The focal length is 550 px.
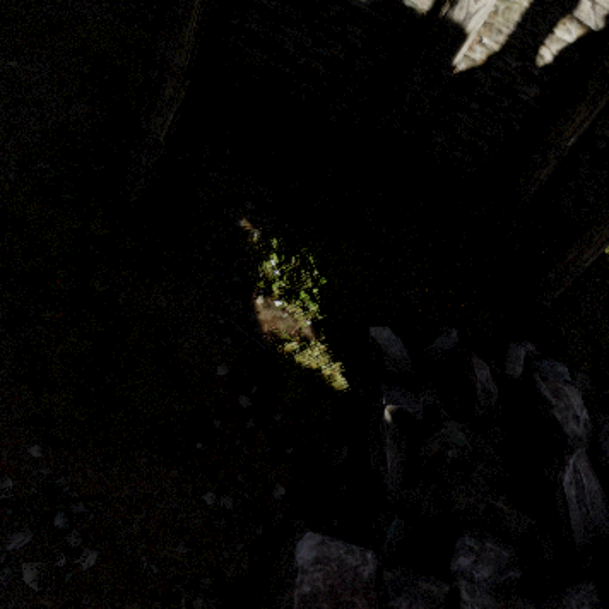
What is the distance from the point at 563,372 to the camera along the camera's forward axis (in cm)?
609

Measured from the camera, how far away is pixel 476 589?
11.3ft

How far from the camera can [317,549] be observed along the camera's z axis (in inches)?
122

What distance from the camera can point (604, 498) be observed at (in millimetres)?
4248

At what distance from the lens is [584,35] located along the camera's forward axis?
6.56 meters

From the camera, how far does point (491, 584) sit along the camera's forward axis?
138 inches

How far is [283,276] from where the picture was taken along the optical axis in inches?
220

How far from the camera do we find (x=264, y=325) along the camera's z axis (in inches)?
208
